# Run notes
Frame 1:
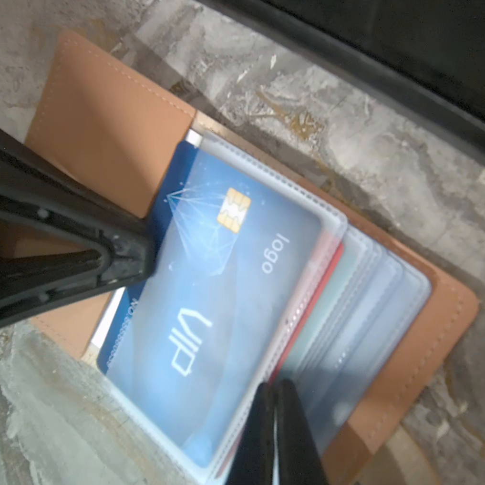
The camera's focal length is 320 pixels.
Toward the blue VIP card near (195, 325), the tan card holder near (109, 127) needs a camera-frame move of 34 mm to the right, 63 mm down and 12 mm back.
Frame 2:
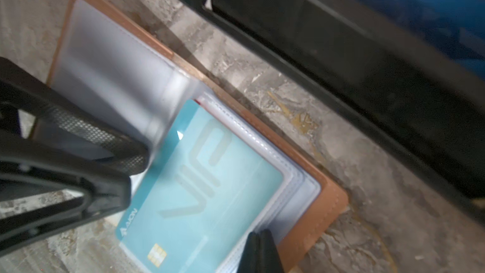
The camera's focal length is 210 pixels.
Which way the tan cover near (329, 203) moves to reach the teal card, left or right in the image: left.
